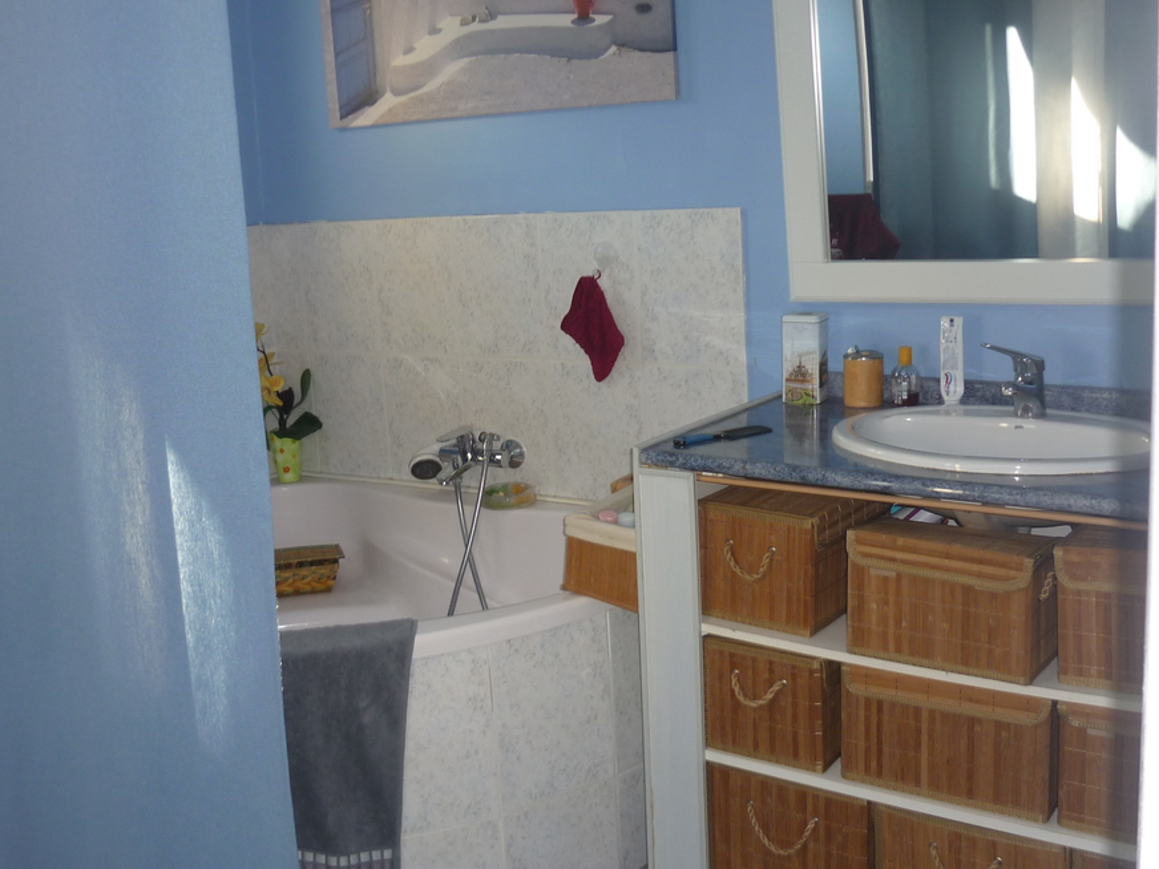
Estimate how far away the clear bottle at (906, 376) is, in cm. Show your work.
Opposite edges: (903, 346), (905, 406)
Physical size: about 11.4 cm
Size in pixels = sqrt((905 - 903)^2 + (406 - 346)^2) = 60 px
Focal length: about 1300 px
Distance = focal length * physical size / size in pixels = 1300 * 11.4 / 60 = 247.0 cm
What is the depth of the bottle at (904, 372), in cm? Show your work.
Opposite edges: (903, 346), (905, 406)
Physical size: about 11.4 cm
Size in pixels = sqrt((905 - 903)^2 + (406 - 346)^2) = 60 px
Distance = focal length * physical size / size in pixels = 1300 * 11.4 / 60 = 247.0 cm
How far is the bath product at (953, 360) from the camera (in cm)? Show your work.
Opposite edges: (952, 316), (951, 404)
Physical size: about 15.9 cm
Size in pixels = sqrt((952 - 951)^2 + (404 - 316)^2) = 88 px
Distance = focal length * physical size / size in pixels = 1300 * 15.9 / 88 = 234.9 cm
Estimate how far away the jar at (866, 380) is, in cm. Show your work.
Opposite edges: (856, 346), (856, 408)
Physical size: about 11.8 cm
Size in pixels = 408 - 346 = 62 px
Distance = focal length * physical size / size in pixels = 1300 * 11.8 / 62 = 247.4 cm
